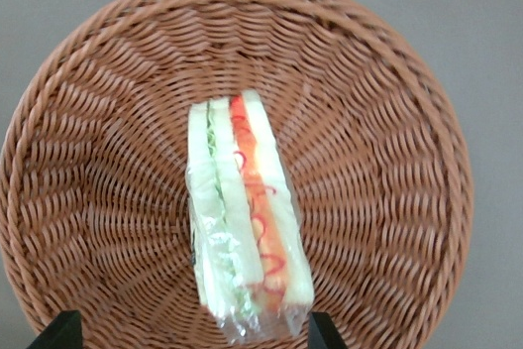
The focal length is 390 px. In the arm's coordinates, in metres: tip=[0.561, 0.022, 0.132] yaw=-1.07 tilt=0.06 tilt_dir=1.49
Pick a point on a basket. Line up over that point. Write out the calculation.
Basket: pixel (96, 150)
Going straight down, the gripper lands at: (201, 305)
Error right in the picture ≈ -0.086 m
Error up in the picture ≈ 0.070 m
Picture right, in the arm's axes = (cos(yaw), sin(yaw)) = (cos(-1.07), sin(-1.07)) = (0.480, -0.877)
Picture up, in the arm's axes = (-sin(yaw), cos(yaw)) = (0.877, 0.480)
Move = error right * picture right + error up * picture up = -0.086 * (0.480, -0.877) + 0.070 * (0.877, 0.480) = (0.020, 0.109) m
Target = tip + move = (0.561, 0.022) + (0.020, 0.109) = (0.581, 0.131) m
Distance to move = sqrt(0.020^2 + 0.109^2) = 0.111 m
Lined up already (within 0.02 m)? 0.111 >= 0.02, so no
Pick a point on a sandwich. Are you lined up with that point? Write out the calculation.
Sandwich: pixel (247, 214)
Going straight down, the gripper lands at: (201, 305)
Error right in the picture ≈ 0.022 m
Error up in the picture ≈ 0.039 m
Picture right, in the arm's axes = (cos(yaw), sin(yaw)) = (cos(-1.07), sin(-1.07)) = (0.480, -0.877)
Picture up, in the arm's axes = (-sin(yaw), cos(yaw)) = (0.877, 0.480)
Move = error right * picture right + error up * picture up = 0.022 * (0.480, -0.877) + 0.039 * (0.877, 0.480) = (0.045, -0.001) m
Target = tip + move = (0.561, 0.022) + (0.045, -0.001) = (0.606, 0.021) m
Distance to move = sqrt(0.045^2 + (-0.001)^2) = 0.045 m
Lined up (within 0.02 m)? 0.045 >= 0.02, so no
